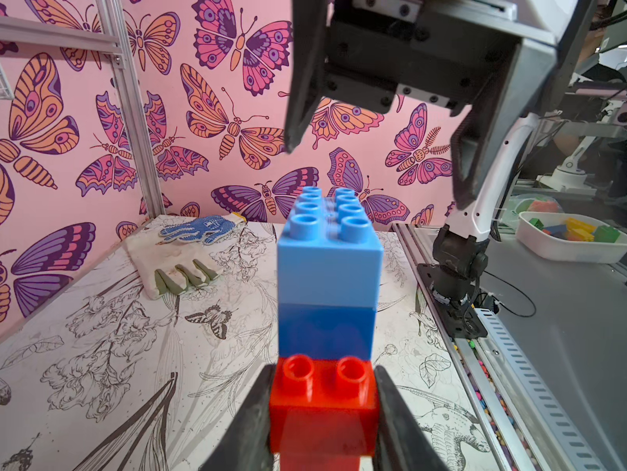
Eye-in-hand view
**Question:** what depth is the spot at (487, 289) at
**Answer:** Around 57.3 centimeters.

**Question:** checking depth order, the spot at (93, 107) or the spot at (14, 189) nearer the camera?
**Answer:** The spot at (14, 189).

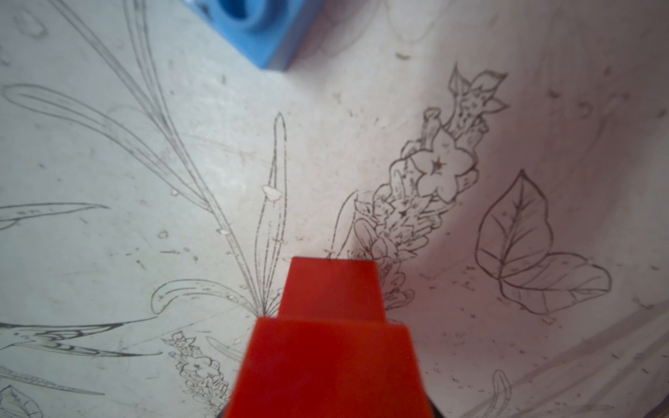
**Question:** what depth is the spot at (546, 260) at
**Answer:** Around 8.7 centimeters.

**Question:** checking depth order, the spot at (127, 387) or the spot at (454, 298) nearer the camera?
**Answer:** The spot at (454, 298).

